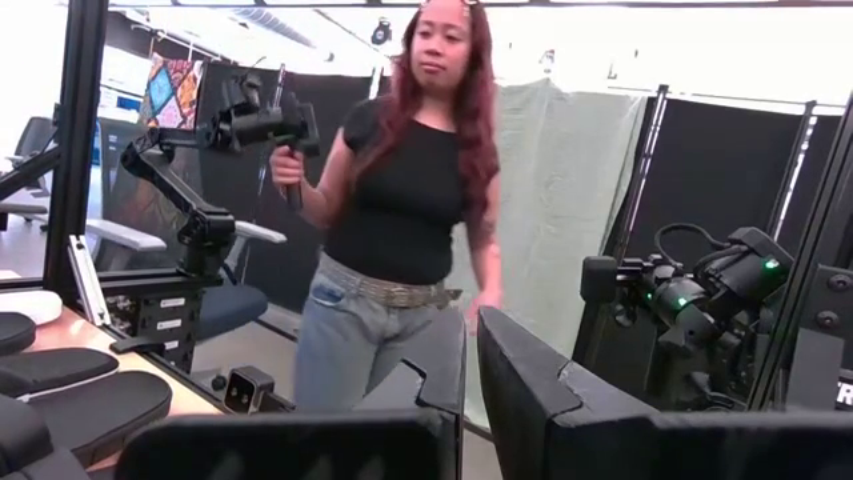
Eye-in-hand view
The three-part move needed to put the fingertips on the textured footbed at (99,411) is 31.1 cm to the left, 21.9 cm down and 21.5 cm forward.
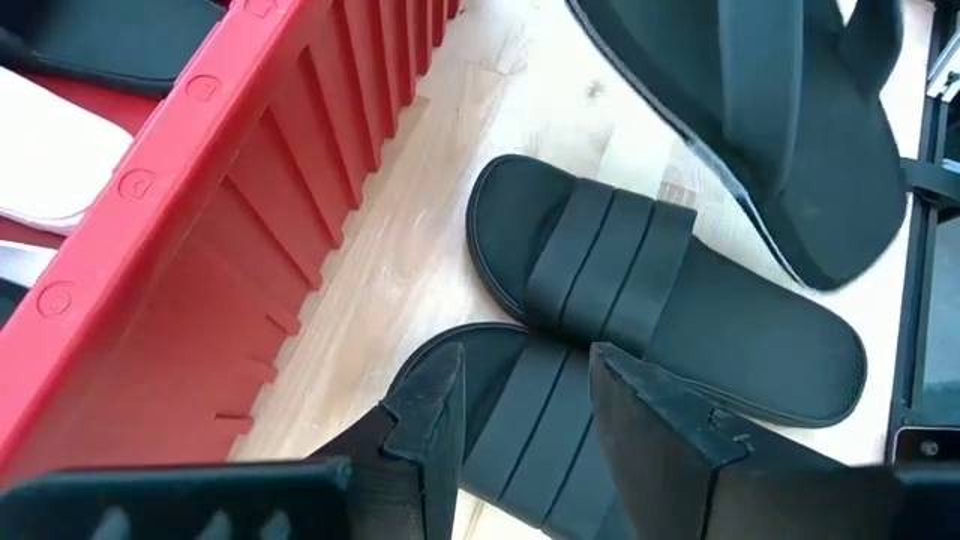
The three-part move needed to put the fingertips on the black thong-style slide at (117,44) is 26.0 cm to the left, 9.1 cm up and 26.2 cm forward.
